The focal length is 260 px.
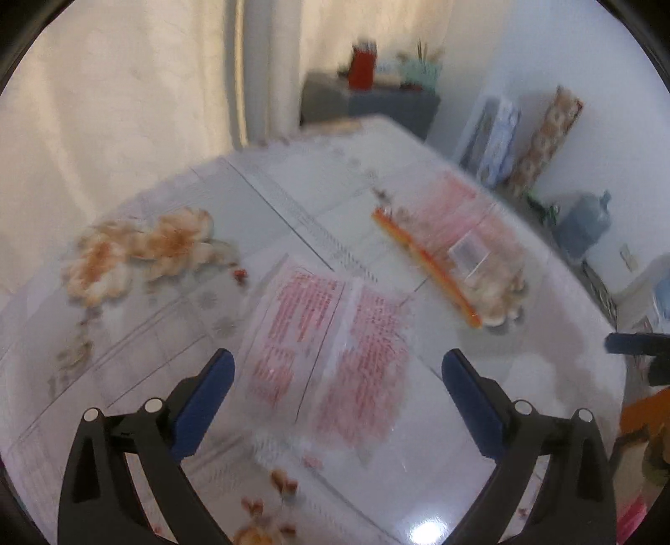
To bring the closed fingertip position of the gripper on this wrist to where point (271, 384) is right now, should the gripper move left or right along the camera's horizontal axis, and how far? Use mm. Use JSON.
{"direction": "left", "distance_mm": 37}

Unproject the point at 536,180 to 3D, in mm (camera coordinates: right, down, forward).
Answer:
(1205, -617, 1102)

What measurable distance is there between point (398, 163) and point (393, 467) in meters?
0.296

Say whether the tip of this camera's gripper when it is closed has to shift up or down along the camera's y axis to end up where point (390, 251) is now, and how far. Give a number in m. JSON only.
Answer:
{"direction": "up", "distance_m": 0.060}

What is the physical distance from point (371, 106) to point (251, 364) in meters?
0.864

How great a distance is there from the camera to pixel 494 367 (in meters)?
0.160

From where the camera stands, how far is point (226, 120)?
24.98 inches

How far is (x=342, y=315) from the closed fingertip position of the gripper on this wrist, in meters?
0.040

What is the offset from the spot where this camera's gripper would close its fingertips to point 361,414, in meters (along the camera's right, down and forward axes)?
(0.016, 0.042, 0.006)

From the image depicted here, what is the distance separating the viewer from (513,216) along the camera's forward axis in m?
0.275

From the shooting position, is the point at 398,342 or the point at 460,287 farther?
the point at 460,287

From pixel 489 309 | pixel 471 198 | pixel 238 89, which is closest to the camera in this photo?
pixel 489 309

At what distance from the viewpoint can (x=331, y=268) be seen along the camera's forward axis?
7.34 inches

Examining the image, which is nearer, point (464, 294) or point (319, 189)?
point (464, 294)

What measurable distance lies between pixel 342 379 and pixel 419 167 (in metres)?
0.259

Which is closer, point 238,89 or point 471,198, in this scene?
point 471,198

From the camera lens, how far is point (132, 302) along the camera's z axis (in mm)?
148

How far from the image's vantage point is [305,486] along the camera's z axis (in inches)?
4.31

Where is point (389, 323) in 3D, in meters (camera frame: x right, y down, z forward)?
(0.036, 0.027, 0.170)

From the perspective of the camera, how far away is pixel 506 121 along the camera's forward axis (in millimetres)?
866

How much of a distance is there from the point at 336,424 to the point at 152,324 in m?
0.137

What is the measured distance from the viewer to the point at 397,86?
74.1cm

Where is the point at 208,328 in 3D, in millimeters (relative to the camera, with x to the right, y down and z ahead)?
(-81, 29, 150)

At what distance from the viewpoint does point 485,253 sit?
222 millimetres

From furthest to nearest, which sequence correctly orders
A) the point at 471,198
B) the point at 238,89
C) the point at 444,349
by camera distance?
the point at 238,89 > the point at 471,198 > the point at 444,349

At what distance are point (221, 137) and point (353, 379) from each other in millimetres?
825

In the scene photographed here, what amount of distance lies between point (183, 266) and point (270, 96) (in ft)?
2.457
